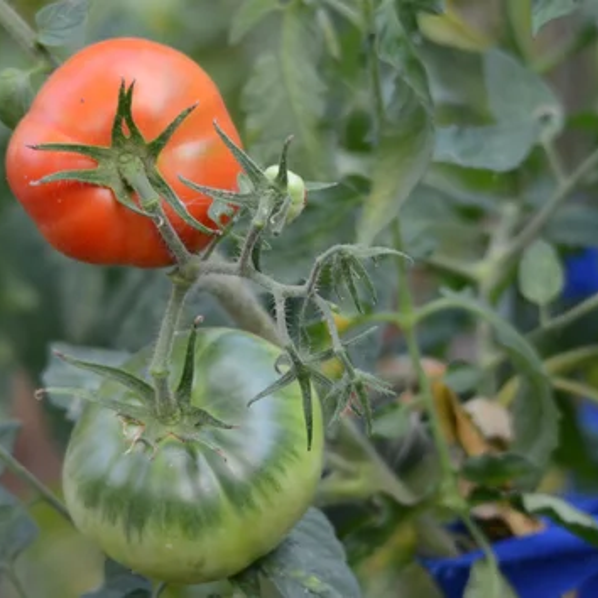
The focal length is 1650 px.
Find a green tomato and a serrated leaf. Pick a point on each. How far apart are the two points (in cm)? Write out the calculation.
Green tomato: at (195, 477), depth: about 48.3 cm
Serrated leaf: at (532, 385), depth: about 64.7 cm
Gap in the image plane: about 13.4 cm
Depth gap = 64.7 - 48.3 = 16.4 cm
Total distance = sqrt(gap in the image plane^2 + depth gap^2) = sqrt(13.4^2 + 16.4^2) = 21.2 cm
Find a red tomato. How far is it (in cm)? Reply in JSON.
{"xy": [92, 125], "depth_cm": 49.5}
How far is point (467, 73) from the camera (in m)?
0.821
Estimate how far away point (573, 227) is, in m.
0.733
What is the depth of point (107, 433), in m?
0.499
